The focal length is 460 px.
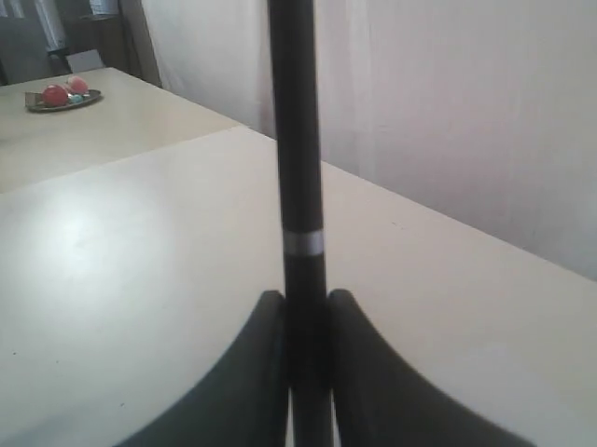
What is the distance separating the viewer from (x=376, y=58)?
3.041ft

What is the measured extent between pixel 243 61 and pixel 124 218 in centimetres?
67.4

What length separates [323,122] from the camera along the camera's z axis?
1151 mm

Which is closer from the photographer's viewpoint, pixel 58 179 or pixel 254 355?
pixel 254 355

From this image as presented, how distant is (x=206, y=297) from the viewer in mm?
623

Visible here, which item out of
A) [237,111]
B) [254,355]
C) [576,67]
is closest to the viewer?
[254,355]

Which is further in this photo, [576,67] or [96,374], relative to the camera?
[576,67]

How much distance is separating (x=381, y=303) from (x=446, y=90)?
0.419 m

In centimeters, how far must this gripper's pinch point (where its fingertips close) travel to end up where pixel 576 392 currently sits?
45.2

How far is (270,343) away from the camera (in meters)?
0.091

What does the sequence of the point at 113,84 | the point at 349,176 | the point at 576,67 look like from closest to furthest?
the point at 576,67, the point at 349,176, the point at 113,84

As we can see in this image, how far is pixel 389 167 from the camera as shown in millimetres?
989

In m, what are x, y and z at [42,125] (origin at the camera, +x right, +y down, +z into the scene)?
(-0.812, -0.249, 1.479)

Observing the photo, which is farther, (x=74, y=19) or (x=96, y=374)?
(x=74, y=19)

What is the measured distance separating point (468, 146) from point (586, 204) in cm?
20.9

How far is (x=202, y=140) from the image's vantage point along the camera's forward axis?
4.013ft

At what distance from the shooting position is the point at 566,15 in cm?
60.4

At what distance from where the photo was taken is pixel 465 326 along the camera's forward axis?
542 millimetres

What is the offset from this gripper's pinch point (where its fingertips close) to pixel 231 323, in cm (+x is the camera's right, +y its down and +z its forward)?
(-8.3, 11.7, 45.4)

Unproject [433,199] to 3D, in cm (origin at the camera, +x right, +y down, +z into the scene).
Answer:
(26.6, -0.7, 90.0)

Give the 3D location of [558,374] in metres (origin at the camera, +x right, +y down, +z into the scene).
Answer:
(0.265, 0.174, 0.471)

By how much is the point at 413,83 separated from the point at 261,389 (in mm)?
859

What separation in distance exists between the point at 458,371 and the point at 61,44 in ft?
10.059

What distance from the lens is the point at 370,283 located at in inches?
24.71

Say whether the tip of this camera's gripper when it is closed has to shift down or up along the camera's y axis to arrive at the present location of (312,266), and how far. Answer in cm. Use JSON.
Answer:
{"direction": "up", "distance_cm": 1.9}

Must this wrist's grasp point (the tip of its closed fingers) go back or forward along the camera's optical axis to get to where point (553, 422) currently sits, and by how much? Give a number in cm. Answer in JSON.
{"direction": "forward", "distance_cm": 30.4}

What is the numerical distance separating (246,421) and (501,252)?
67.4 cm
